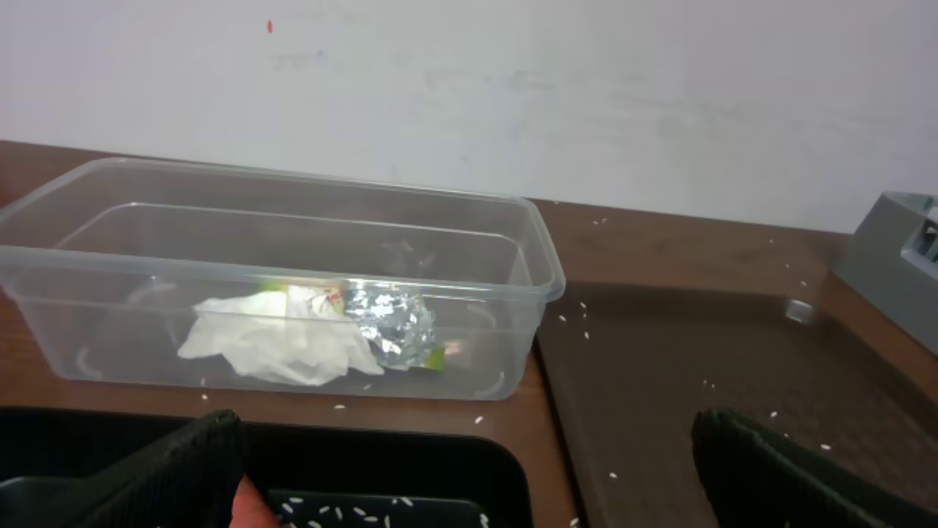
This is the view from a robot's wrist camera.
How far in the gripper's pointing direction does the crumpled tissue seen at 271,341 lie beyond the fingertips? Roughly 0.159 meters ahead of the tips.
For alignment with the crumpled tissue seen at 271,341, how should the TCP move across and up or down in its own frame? It's 0.117 meters to the left and 0.090 meters down in the gripper's frame.
